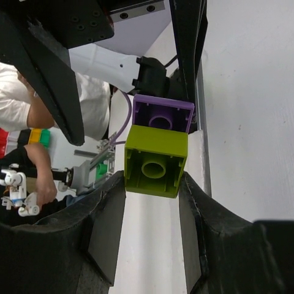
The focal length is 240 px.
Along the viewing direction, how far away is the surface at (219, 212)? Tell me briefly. Roughly 8.2 centimeters.
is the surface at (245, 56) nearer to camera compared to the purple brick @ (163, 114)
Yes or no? no
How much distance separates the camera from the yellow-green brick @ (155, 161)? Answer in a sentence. It's roughly 12.8 centimeters from the lens.
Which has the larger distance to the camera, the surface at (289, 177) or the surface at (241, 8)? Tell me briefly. Looks like the surface at (241, 8).
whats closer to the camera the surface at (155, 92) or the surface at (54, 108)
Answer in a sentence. The surface at (54, 108) is closer.
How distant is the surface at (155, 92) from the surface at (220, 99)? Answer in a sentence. It's about 13.3 centimeters.
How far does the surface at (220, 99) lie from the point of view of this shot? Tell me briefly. Depth: 47.2 centimeters.
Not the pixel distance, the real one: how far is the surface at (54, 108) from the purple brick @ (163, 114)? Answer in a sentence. It's about 6.8 centimeters.
